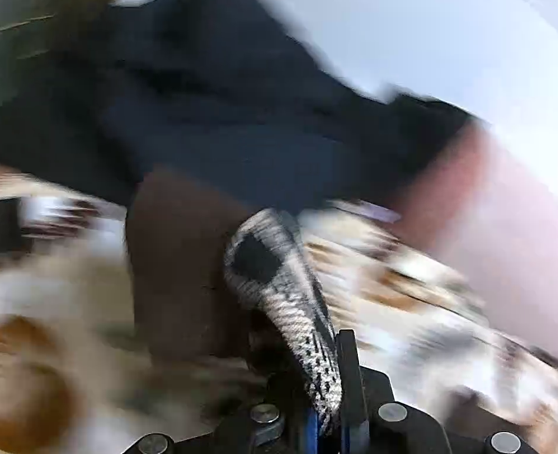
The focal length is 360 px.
What distance separates point column 349, row 253 from the camera? [cm] Tell me briefly.
=> About 47.7 cm.
distance camera point column 37, row 165
[cm] Tell me briefly.
=> 34.8 cm or so.
Check whether the camera can see a dark navy garment.
=> Yes
